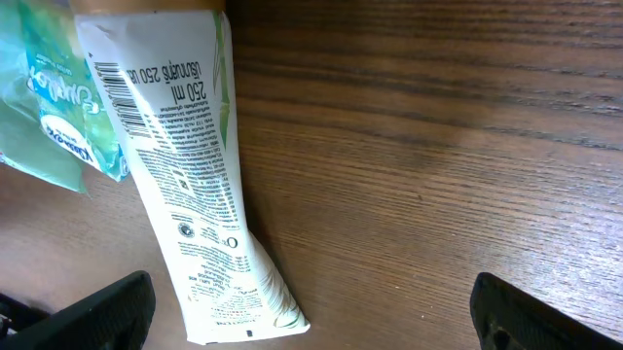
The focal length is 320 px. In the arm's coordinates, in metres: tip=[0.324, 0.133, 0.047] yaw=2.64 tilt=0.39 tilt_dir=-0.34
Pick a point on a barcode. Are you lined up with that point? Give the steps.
Barcode: pixel (109, 72)
Where the gripper would land: (355, 200)
Error right in the picture ≈ -0.067 m
Error up in the picture ≈ 0.058 m
Picture right, in the arm's axes = (cos(yaw), sin(yaw)) = (cos(2.64), sin(2.64)) = (-0.877, 0.481)
Picture up, in the arm's axes = (-sin(yaw), cos(yaw)) = (-0.481, -0.877)
Move = error right * picture right + error up * picture up = -0.067 * (-0.877, 0.481) + 0.058 * (-0.481, -0.877) = (0.031, -0.083) m
Goal = tip + move = (0.324, 0.133) + (0.031, -0.083) = (0.355, 0.050) m
Length of the move = sqrt(0.031^2 + (-0.083)^2) = 0.089 m
Lined up (within 0.02 m)? 0.089 >= 0.02, so no
